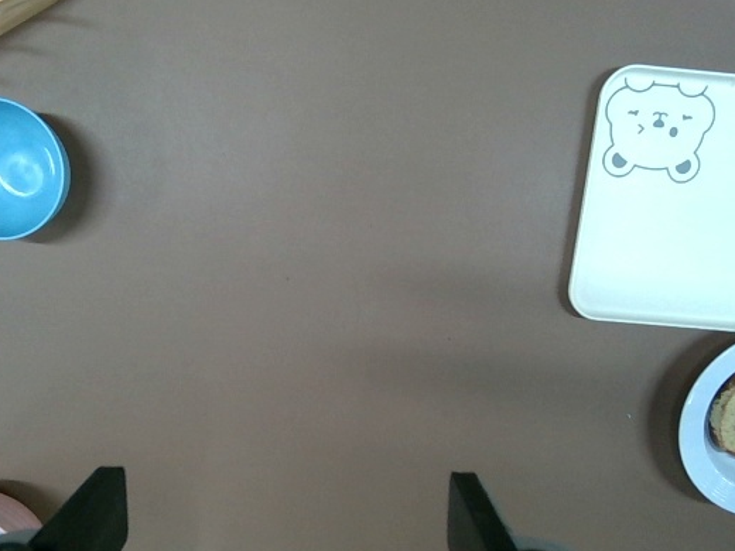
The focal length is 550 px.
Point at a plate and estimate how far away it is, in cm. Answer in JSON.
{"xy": [676, 221], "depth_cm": 58.6}
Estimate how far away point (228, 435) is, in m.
0.624
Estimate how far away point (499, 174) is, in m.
0.580
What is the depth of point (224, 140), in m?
0.573
